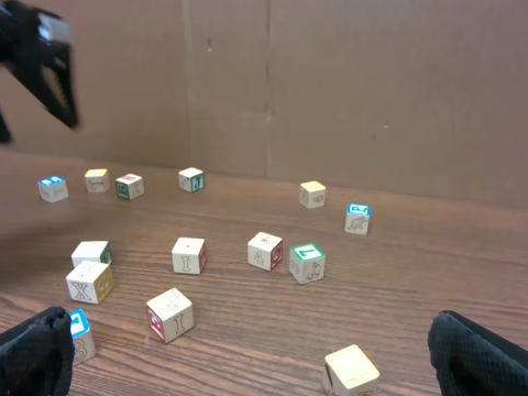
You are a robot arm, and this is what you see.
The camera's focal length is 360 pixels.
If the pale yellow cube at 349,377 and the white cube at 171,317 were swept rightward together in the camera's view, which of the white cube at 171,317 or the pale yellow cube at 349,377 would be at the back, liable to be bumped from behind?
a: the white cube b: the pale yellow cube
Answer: a
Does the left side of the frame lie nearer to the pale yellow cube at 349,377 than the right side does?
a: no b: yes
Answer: a
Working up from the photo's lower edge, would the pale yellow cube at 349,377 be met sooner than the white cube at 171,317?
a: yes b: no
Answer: a
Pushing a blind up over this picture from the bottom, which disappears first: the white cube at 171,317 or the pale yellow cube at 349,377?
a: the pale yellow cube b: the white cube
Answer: a
